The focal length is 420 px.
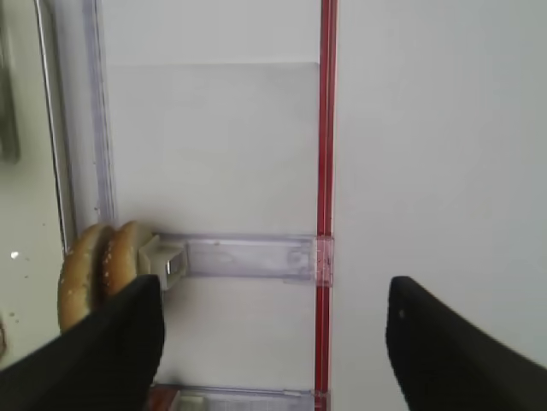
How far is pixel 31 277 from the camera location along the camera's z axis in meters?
0.333

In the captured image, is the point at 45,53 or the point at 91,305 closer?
the point at 91,305

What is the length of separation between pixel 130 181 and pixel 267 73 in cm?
12.9

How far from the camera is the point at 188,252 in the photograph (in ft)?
1.045

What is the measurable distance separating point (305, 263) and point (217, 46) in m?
0.167

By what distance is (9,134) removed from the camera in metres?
0.299

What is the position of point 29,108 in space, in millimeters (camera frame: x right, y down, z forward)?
(-179, -61, 306)

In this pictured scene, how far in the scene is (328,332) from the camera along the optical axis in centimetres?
32.2

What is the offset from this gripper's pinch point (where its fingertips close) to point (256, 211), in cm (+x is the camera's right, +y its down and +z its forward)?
(-1.4, -1.9, 18.9)

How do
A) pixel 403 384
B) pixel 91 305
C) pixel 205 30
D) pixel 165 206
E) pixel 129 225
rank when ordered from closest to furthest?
1. pixel 403 384
2. pixel 91 305
3. pixel 129 225
4. pixel 205 30
5. pixel 165 206

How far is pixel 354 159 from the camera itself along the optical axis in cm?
29.5

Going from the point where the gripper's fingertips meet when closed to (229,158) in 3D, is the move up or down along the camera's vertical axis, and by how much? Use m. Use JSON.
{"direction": "up", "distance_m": 0.057}

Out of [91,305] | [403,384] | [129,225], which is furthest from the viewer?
[129,225]

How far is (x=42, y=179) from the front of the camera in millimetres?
316

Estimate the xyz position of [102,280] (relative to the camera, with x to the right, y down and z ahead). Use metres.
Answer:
(-0.104, 0.052, 0.251)

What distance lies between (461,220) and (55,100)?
0.297m

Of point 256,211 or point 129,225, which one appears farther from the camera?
point 256,211

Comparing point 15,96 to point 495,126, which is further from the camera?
point 15,96

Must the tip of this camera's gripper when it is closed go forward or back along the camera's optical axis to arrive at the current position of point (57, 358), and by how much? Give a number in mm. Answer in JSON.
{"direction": "back", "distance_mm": 43}

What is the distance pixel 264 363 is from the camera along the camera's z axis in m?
0.331

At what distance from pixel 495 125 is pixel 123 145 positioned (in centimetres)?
26.0

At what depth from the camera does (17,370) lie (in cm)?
7.3

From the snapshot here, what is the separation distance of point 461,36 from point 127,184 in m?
0.253

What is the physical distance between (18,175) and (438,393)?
0.328 meters

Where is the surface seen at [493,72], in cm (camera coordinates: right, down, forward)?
(14.3, -7.9, 27.6)

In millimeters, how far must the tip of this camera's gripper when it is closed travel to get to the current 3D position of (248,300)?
211

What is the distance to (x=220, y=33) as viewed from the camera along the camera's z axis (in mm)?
285
